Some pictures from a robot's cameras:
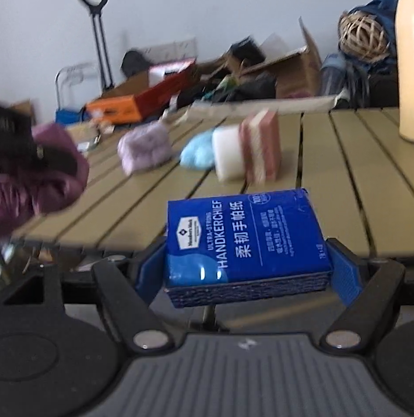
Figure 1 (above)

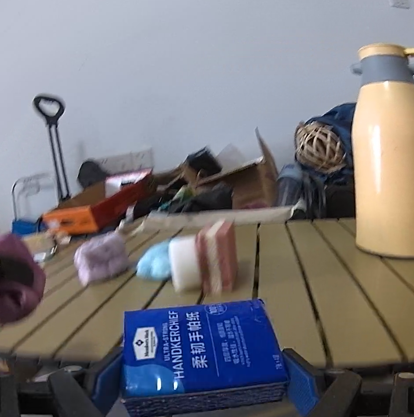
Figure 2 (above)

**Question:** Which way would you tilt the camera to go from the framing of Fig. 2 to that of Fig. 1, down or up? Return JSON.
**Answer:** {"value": "down"}

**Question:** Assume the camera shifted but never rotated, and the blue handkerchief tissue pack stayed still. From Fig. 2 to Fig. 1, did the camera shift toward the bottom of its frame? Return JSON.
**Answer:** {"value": "yes"}

